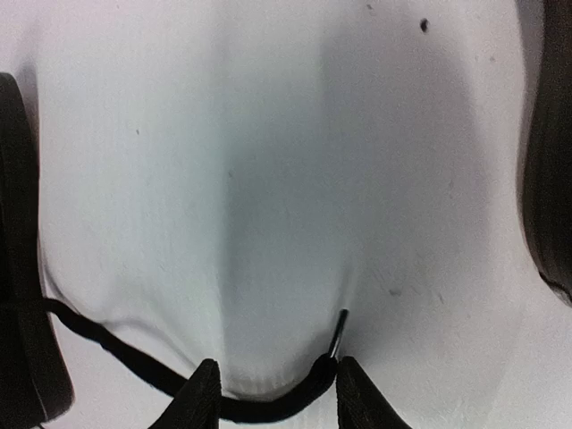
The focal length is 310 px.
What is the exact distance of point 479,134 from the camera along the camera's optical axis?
74mm

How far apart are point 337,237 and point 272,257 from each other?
0.88 inches

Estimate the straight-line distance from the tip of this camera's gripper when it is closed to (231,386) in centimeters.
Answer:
3.3

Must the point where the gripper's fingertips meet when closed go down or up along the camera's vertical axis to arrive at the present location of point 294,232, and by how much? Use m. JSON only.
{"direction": "up", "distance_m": 0.046}

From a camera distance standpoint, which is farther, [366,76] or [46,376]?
[46,376]

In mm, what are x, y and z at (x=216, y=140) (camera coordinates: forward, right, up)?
(102, -22, 26)

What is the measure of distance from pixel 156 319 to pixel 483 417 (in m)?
0.14

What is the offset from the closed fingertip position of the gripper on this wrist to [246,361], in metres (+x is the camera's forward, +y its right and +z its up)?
(0.013, -0.015, -0.004)

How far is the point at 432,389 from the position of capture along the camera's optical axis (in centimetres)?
8.4

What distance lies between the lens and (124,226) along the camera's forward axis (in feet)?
0.40

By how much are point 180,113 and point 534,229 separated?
123 mm

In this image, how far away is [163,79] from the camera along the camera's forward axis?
109 millimetres

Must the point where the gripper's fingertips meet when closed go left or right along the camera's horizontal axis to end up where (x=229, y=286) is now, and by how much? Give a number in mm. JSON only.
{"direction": "left", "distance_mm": 20}

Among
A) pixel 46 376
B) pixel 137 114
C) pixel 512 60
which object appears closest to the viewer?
pixel 512 60

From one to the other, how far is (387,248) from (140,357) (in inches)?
4.82

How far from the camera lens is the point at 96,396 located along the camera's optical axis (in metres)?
0.15

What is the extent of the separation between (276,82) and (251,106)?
0.01 meters

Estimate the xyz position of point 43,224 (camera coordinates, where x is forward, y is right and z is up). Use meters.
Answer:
(0.149, -0.143, -0.006)

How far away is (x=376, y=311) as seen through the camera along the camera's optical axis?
89mm

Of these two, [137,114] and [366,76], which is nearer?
[366,76]

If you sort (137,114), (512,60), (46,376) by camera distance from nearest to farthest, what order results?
(512,60) → (137,114) → (46,376)

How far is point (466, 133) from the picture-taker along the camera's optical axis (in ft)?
0.25

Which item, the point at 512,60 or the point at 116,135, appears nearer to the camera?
the point at 512,60

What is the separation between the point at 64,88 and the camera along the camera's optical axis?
13.4 cm

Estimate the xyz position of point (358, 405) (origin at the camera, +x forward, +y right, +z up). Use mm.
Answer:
(66, 20, -48)

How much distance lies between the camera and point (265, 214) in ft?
0.32

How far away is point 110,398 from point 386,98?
0.21 meters
